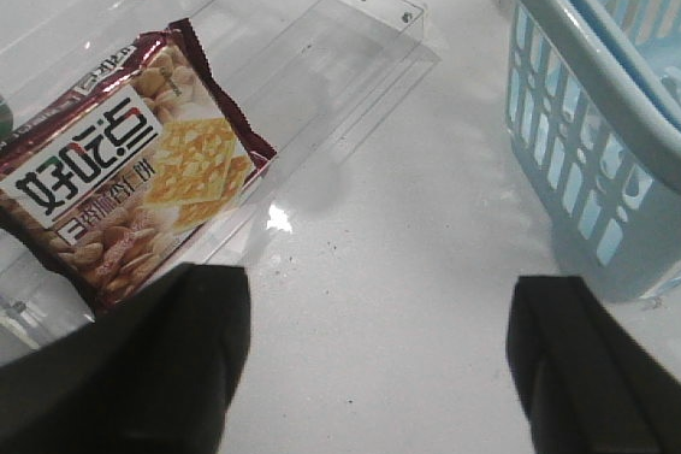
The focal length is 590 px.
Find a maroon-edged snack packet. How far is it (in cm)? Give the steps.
Position in the image: (146, 149)
Opposite edges: (28, 247), (225, 93)
Apparent size = sqrt((225 - 28)^2 + (247 - 93)^2) = 250 px
Physical size: about 13.6 cm
Distance from the camera = focal length * physical size / apparent size = 590 * 13.6 / 250 = 32.1 cm
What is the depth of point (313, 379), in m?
0.351
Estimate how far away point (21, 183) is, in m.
0.290
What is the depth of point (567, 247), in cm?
38.9
